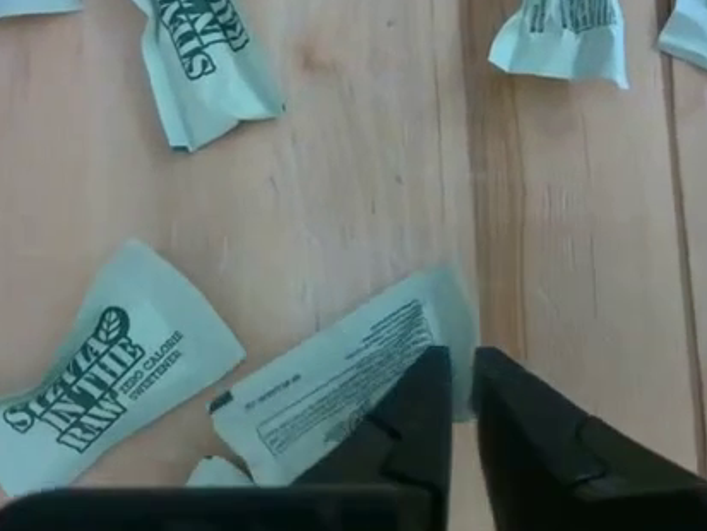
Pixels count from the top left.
To point right at the pale green packet at (558, 41), I need to shift 2 centimetres right and 6 centimetres up.
The gripper's remaining advance to be level with the pale green packet at (558, 41) is 3 centimetres.
The left/right displacement of the stray packet at (148, 350) relative to the tool tip is 7 centimetres left.
